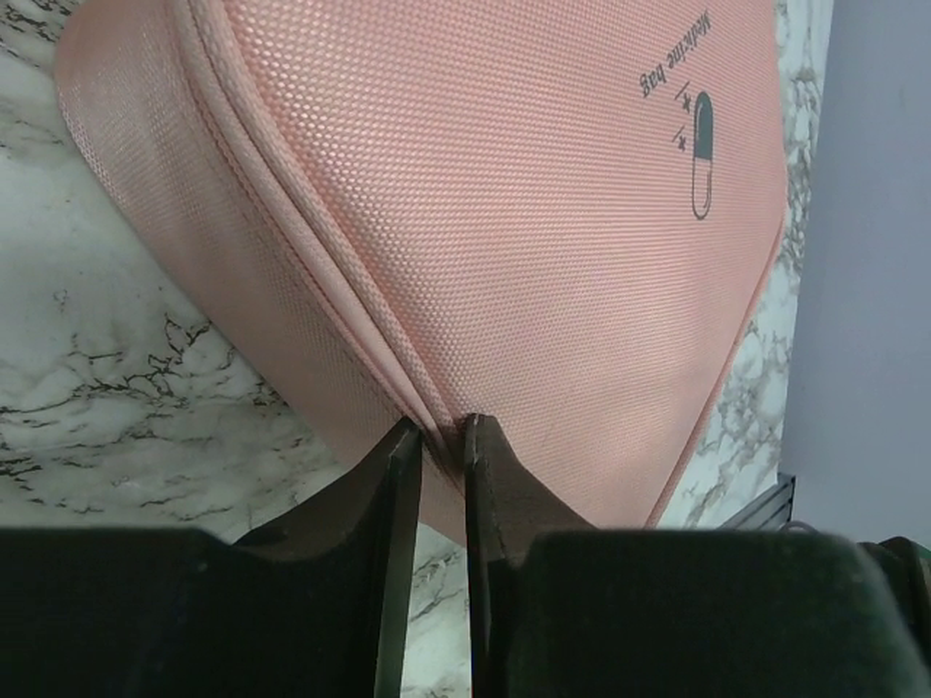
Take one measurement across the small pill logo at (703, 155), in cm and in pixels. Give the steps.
True size ~ 4.2 cm
Edges: (703, 92), (703, 218)
Size in pixels = 218 - 92 = 126 px
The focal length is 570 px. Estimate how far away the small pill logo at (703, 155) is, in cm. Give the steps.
Distance = focal length * true size / size in pixels = 570 * 4.2 / 126 = 19.0 cm
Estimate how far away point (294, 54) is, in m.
0.102
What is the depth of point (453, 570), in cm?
28.6
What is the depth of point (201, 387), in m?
0.183
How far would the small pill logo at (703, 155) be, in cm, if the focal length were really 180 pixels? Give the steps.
Distance = focal length * true size / size in pixels = 180 * 4.2 / 126 = 6.0 cm
